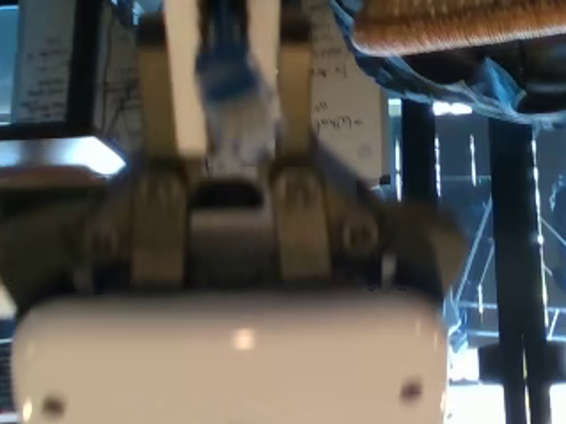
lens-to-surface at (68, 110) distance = 177 centimeters.
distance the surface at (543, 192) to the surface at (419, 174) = 35 centimeters.
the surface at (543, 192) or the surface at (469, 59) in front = The surface at (469, 59).
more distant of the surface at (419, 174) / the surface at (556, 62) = The surface at (419, 174).
